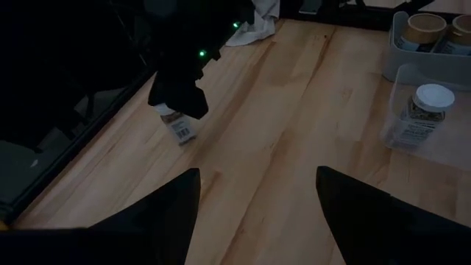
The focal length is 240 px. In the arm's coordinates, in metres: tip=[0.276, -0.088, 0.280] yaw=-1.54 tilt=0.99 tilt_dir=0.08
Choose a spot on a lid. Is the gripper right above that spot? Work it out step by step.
Lid: pixel (434, 98)
Spot straight below the gripper: below the image
Offset right in the image: about 0.256 m
Offset up in the image: about 0.190 m
Image right, in the arm's axes = (cos(yaw), sin(yaw)) = (cos(-1.54), sin(-1.54)) = (0.031, -1.000)
Image up, in the arm's axes = (-sin(yaw), cos(yaw)) = (1.000, 0.031)
Move = offset right * image right + offset up * image up = 0.256 * (0.031, -1.000) + 0.190 * (1.000, 0.031) = (0.198, -0.250) m
New position = tip + move = (0.276, -0.088) + (0.198, -0.250) = (0.474, -0.338) m
Distance to move = sqrt(0.198^2 + (-0.250)^2) = 0.319 m
Lined up (within 0.02 m)? 0.319 >= 0.02, so no
